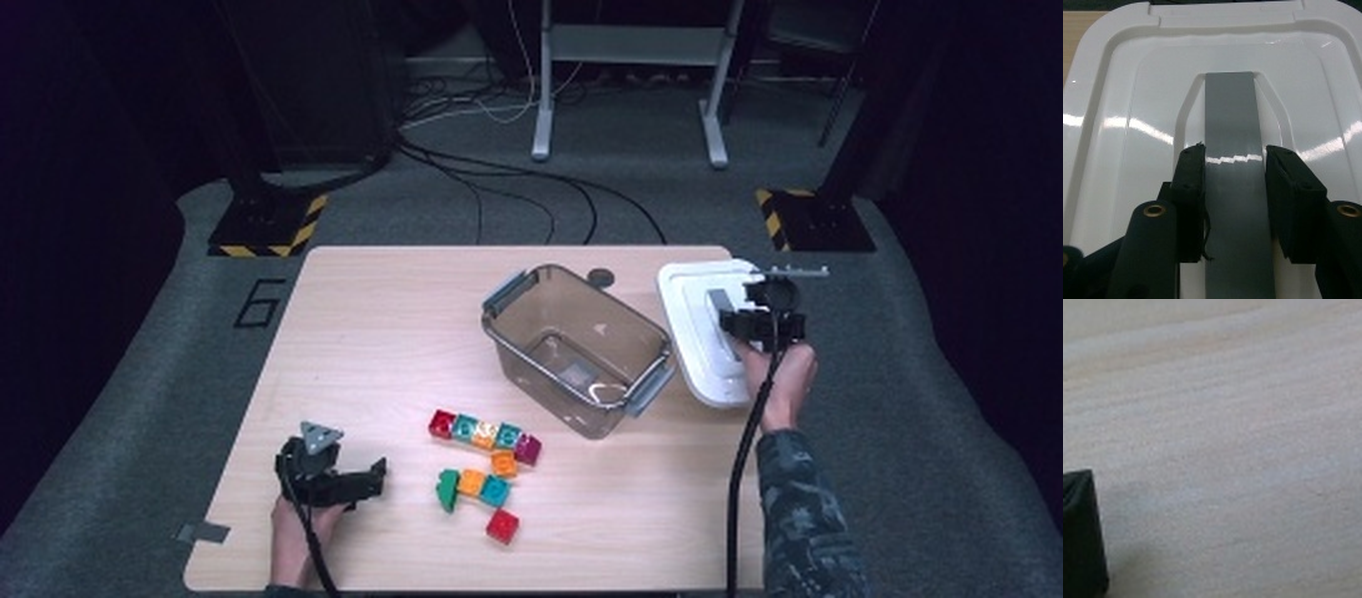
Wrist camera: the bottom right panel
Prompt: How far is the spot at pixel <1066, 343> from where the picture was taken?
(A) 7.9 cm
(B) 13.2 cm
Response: (B) 13.2 cm

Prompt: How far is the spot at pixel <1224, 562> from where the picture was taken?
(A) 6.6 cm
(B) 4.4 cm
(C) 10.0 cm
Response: (C) 10.0 cm

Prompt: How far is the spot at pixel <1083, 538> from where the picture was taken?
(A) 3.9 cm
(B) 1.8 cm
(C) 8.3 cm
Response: (C) 8.3 cm

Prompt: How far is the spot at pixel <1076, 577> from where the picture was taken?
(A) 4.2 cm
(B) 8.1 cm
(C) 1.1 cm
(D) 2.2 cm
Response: (B) 8.1 cm

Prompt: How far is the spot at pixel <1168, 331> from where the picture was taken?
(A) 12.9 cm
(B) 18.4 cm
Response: (A) 12.9 cm

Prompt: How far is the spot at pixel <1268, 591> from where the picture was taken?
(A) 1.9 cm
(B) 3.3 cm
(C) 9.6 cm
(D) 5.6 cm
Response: (C) 9.6 cm

